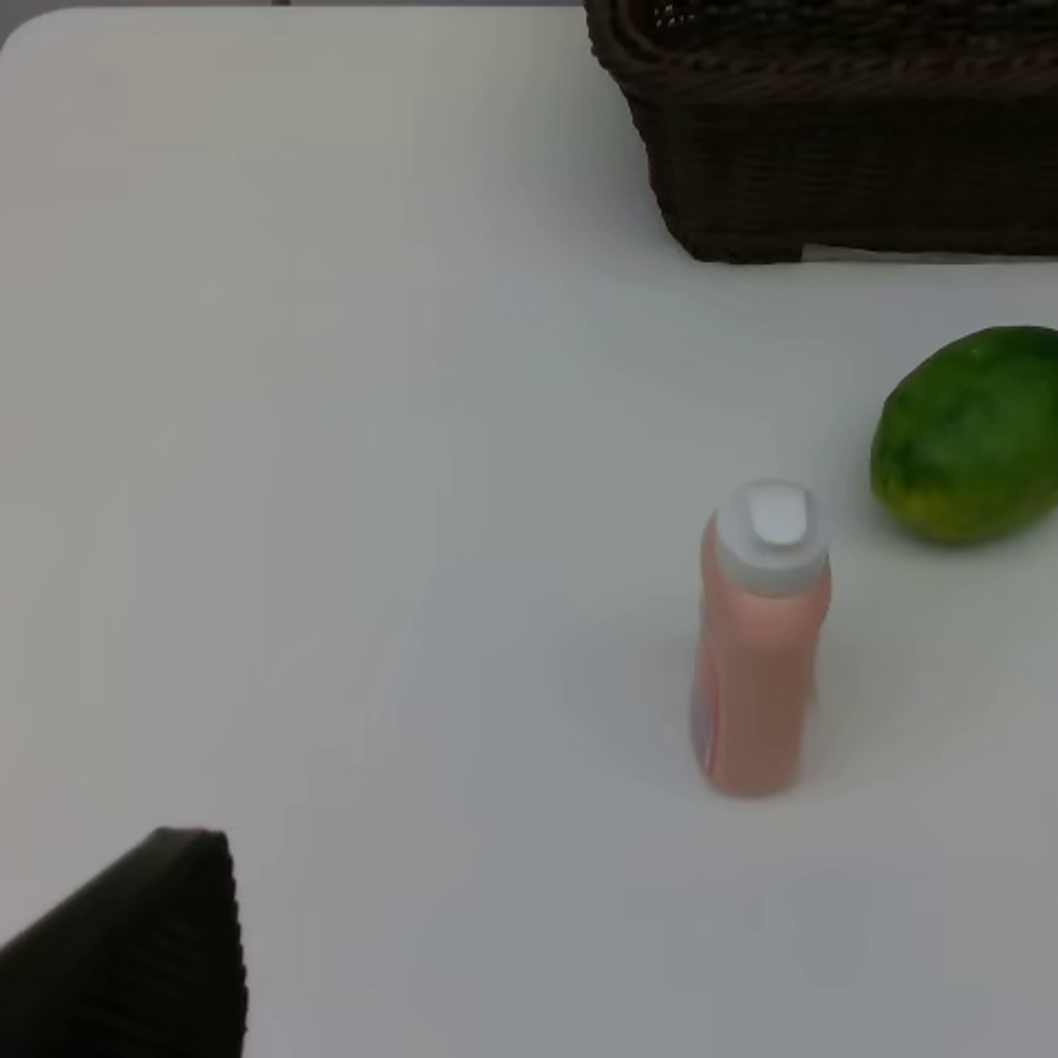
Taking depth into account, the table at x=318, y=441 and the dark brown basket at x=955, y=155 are 25 cm apart.
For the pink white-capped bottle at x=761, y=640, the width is 3 cm.
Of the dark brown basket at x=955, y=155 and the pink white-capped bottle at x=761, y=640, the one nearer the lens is the pink white-capped bottle.
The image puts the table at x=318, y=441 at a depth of 49 cm.
